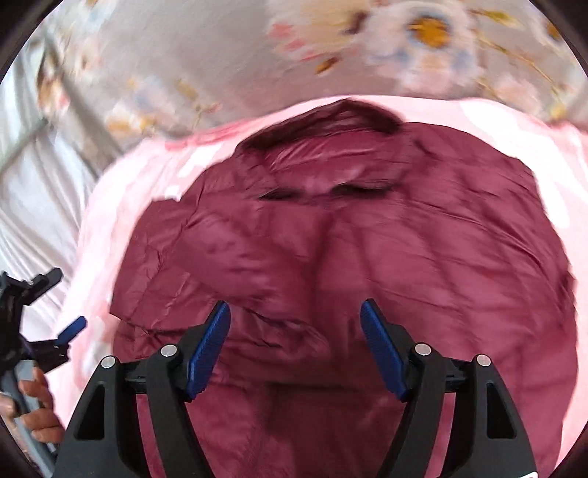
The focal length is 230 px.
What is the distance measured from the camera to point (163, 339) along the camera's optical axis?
6.61 inches

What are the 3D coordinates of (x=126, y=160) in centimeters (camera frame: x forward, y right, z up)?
(47.8, -47.7, 24.3)

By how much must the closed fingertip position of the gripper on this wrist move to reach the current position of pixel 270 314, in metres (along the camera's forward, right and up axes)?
(0.020, -0.018, -0.009)

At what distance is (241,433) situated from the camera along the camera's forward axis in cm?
9.8

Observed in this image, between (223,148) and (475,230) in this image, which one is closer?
(475,230)

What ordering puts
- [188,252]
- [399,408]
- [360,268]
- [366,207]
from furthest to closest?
1. [188,252]
2. [366,207]
3. [360,268]
4. [399,408]

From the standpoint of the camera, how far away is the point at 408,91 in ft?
1.001

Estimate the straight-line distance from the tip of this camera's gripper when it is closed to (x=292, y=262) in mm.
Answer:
51

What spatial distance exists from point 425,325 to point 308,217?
13.2cm

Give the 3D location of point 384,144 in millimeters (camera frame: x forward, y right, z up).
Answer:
(209, 93, 107)

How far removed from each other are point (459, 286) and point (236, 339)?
5.96 inches

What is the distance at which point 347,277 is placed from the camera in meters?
0.149

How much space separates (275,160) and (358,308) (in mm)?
216

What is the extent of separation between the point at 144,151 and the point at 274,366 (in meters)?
0.635

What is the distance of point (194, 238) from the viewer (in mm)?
230

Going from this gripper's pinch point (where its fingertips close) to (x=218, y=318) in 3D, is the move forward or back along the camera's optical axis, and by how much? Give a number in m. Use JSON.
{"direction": "back", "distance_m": 0.034}

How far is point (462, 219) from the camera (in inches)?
5.35

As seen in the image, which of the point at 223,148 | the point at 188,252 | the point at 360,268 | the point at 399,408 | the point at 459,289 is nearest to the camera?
the point at 399,408

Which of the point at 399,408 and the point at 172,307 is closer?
the point at 399,408

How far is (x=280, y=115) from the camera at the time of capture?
36.6 cm

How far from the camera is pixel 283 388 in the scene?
0.120 m

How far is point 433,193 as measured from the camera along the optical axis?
159 millimetres

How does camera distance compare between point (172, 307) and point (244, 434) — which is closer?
point (244, 434)

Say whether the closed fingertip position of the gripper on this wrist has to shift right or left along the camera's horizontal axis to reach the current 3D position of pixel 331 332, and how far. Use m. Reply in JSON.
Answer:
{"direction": "right", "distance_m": 0.021}

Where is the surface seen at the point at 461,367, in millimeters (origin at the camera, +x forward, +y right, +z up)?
(62, 64, -46)

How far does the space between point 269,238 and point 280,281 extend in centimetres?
4.8

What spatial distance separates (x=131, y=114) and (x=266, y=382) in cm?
66.6
